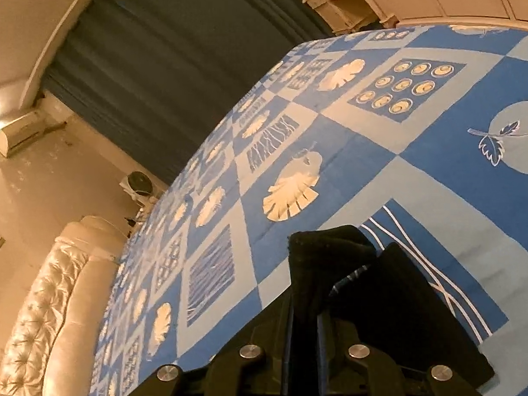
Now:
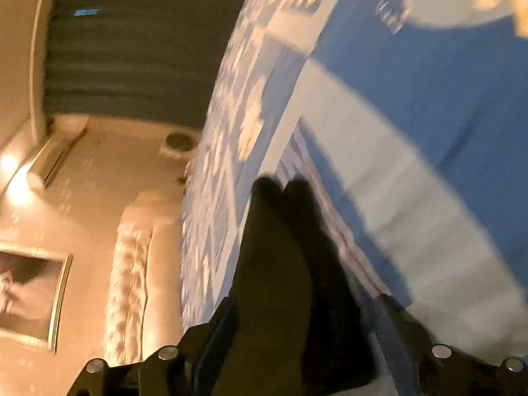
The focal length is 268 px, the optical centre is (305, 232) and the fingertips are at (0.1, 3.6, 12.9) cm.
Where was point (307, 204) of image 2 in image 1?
[405, 265]
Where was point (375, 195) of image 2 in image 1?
[480, 261]
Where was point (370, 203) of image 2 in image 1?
[476, 265]
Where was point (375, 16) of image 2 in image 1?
[478, 149]
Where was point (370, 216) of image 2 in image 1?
[477, 274]
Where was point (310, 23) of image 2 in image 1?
[396, 128]
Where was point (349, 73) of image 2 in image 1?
[453, 183]
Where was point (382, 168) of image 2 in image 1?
[485, 247]
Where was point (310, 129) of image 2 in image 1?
[404, 211]
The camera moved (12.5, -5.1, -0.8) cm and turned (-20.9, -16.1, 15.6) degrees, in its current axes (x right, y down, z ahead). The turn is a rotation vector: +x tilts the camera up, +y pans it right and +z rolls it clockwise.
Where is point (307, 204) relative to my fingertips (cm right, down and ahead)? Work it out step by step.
In image 1: (405, 265)
Lens distortion: small
With the camera's turn undone = (405, 265) rotated by (20.9, 16.1, -15.6) degrees = (503, 116)
Disparity in x = 503 - 307 = 196 px
Pixels from centre = 503 - 305 = 198 px
Depth = (focal length × move right - pixels from centre × move ahead) / disparity = (268 × 12.5 - 198 × (-0.8)) / 196 = (3350 - (-158.4)) / 196 = 3508.4 / 196 = 17.9 cm
Right of the camera = (x - centre x) × depth / focal length = (307 - 305) × 17.9 / 268 = 0.1 cm
Down from the camera = (y - centre y) × depth / focal length = (204 - 232) × 17.9 / 268 = -1.9 cm
Offset = (right, down, depth) - fingertips = (0.1, -1.9, 17.9) - (0.1, 3.6, 12.9) = (0.0, -5.5, 5.0) cm
Would closing now pinch that exact spot? no
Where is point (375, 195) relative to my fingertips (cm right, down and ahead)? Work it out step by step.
In image 1: (480, 261)
Lens distortion: too large to triangulate
Depth ≈ 11.8 cm
Right of the camera = (x - centre x) × depth / focal length = (375 - 305) × 11.8 / 268 = 3.1 cm
Down from the camera = (y - centre y) × depth / focal length = (195 - 232) × 11.8 / 268 = -1.6 cm
Offset = (right, down, depth) - fingertips = (3.1, -1.6, 11.8) - (0.1, 3.6, 12.9) = (3.0, -5.2, -1.1) cm
Would closing now pinch that exact spot? no
